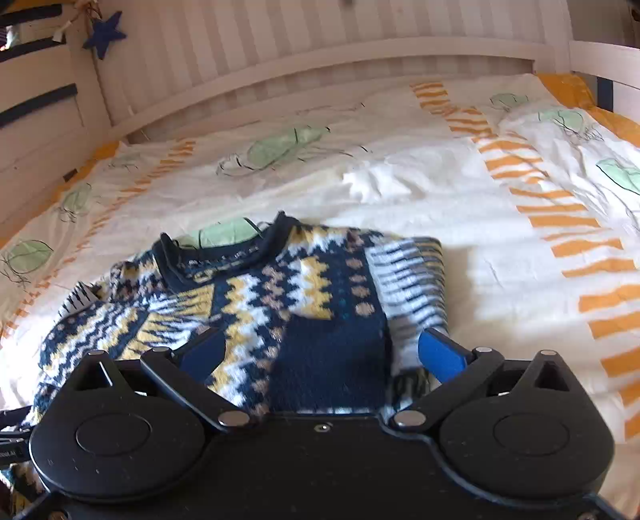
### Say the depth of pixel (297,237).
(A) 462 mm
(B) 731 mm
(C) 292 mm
C

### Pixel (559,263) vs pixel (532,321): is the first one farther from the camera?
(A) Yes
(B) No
A

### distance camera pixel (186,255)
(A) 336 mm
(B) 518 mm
A

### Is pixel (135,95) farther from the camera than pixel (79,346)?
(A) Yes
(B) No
A

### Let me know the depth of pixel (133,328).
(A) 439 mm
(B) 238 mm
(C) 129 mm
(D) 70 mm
B

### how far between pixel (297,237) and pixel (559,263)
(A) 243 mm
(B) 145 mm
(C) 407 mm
A

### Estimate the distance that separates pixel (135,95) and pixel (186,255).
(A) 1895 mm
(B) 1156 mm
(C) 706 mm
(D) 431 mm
B

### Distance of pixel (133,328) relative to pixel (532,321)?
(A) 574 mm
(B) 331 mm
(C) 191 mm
B

